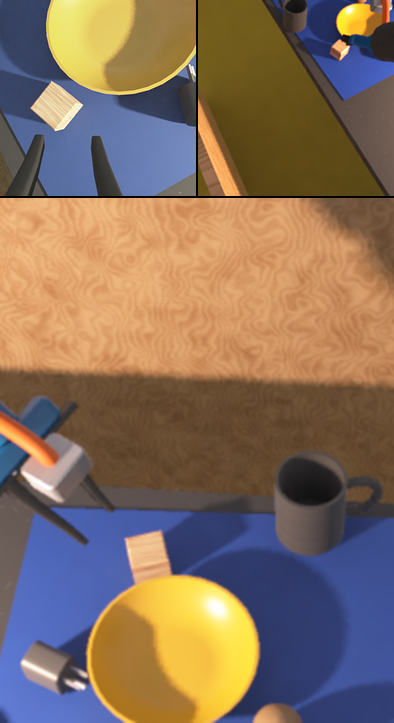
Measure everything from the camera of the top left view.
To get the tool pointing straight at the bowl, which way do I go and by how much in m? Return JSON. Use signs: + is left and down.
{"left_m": -0.061, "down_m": -0.047}
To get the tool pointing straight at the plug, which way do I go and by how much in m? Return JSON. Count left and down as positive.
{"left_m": -0.108, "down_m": -0.011}
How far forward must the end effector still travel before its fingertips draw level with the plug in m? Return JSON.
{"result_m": 0.042}
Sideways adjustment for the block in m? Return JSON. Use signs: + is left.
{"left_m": 0.014}
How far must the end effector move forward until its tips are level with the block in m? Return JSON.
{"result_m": 0.058}
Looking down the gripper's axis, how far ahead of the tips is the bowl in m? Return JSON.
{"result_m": 0.113}
